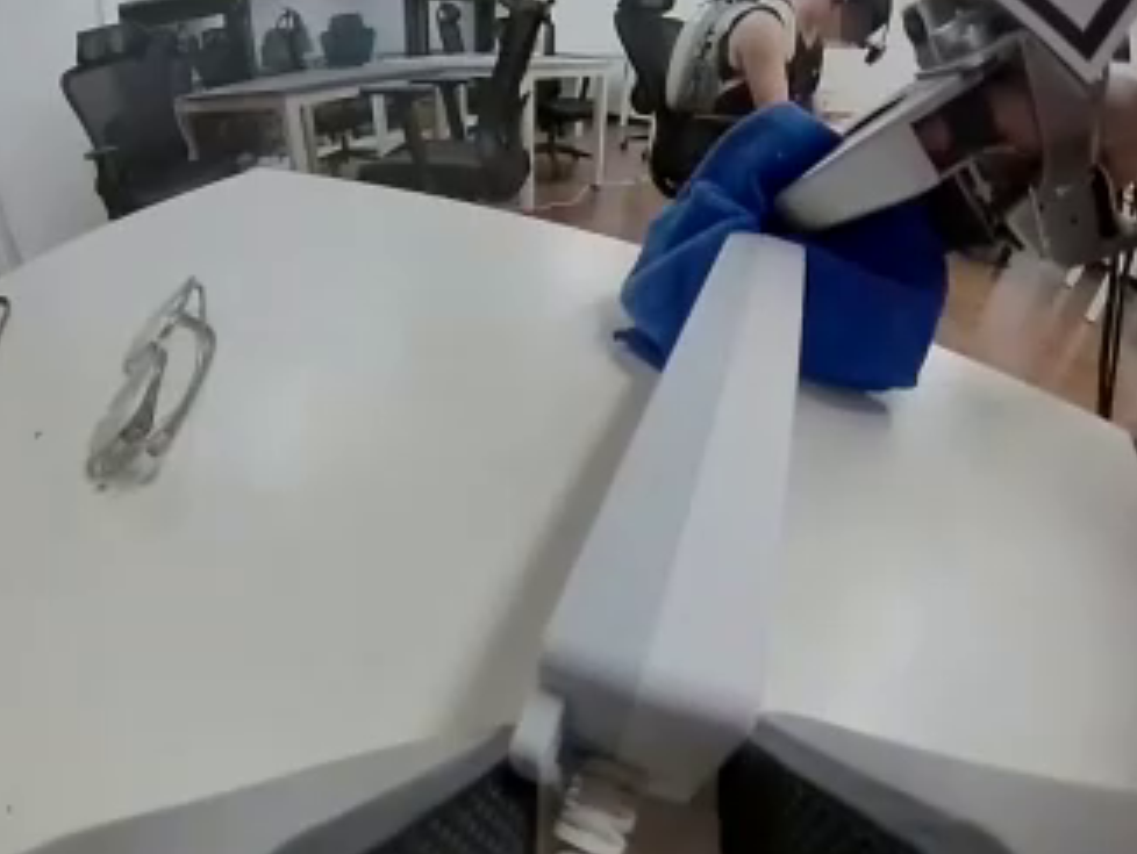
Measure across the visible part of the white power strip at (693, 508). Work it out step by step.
Actual size ≈ 3.3 cm
Edges: (614, 477), (779, 543)
Size in pixels = √((779 - 614)² + (543 - 477)²) = 178 px
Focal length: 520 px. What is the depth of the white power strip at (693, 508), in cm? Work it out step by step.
Distance from the camera = focal length · actual size / size in pixels = 520 · 3.3 / 178 = 9.6 cm
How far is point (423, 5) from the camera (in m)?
3.114
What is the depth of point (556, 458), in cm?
17.5
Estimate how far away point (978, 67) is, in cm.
14.2
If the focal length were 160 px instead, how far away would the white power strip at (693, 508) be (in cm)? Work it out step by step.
Distance from the camera = focal length · actual size / size in pixels = 160 · 3.3 / 178 = 3.0 cm
